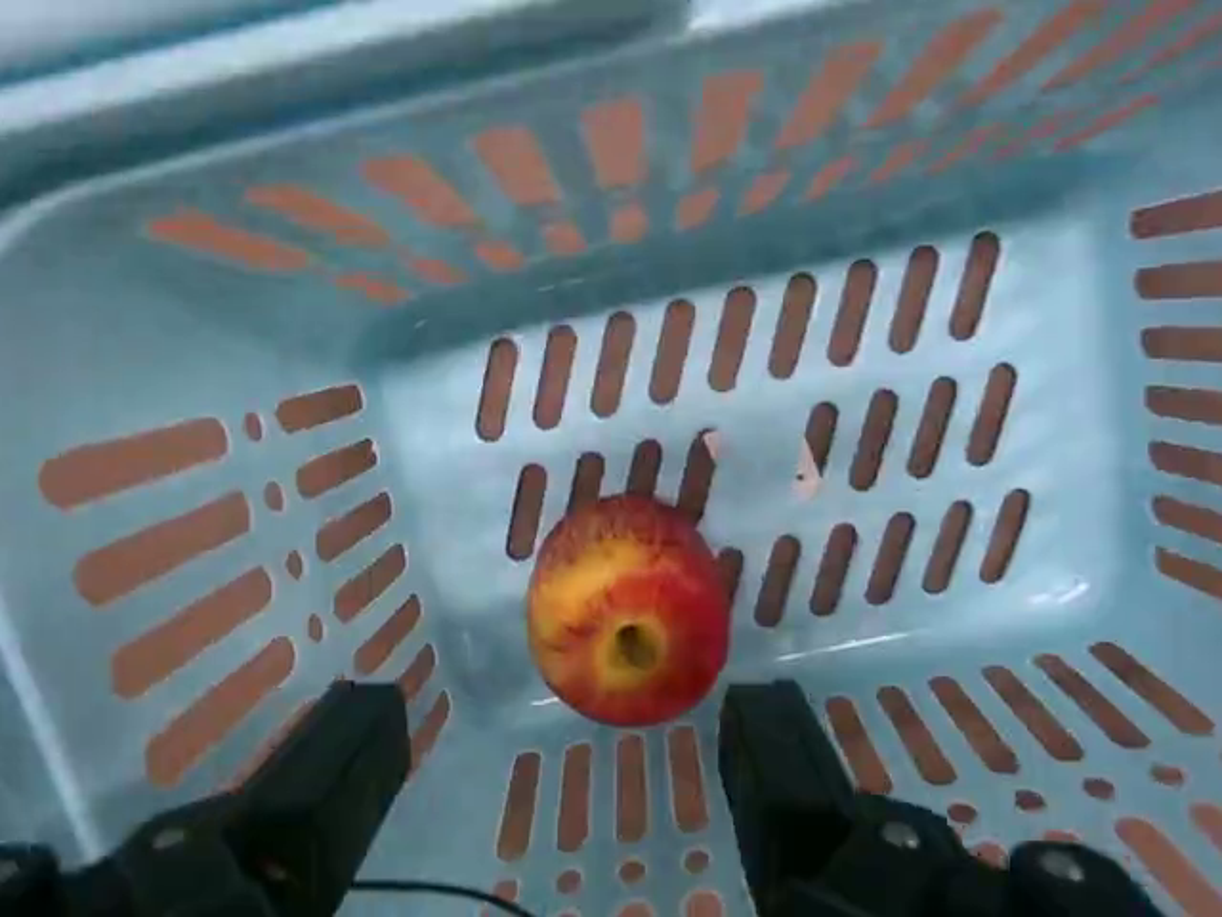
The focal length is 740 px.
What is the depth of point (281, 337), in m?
0.201
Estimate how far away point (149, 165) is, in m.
0.103
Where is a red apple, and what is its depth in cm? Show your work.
Position in the image: (625, 602)
Endpoints: (527, 610), (728, 610)
Size in the image = 728 - 527 = 201 px
Physical size: about 6.3 cm
Distance = focal length * physical size / size in the image = 740 * 6.3 / 201 = 23.2 cm
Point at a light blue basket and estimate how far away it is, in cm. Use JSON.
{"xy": [379, 281], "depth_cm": 20.6}
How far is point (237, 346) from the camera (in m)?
0.182
